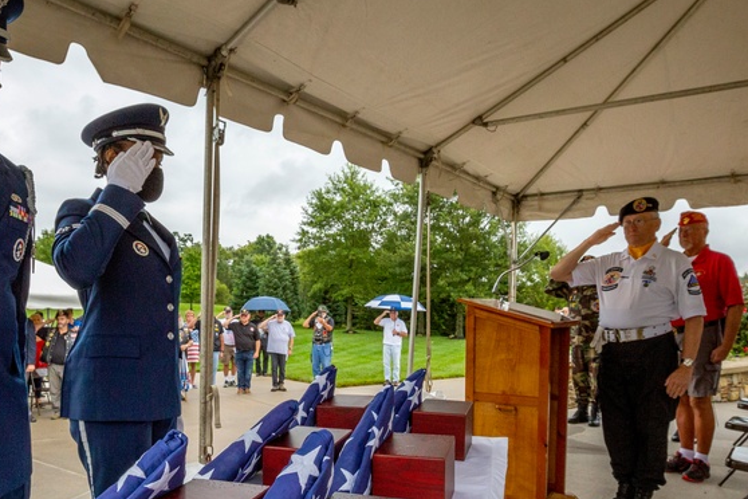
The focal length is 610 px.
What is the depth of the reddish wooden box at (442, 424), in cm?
181.9
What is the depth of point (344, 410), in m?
1.769
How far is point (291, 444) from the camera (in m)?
1.359
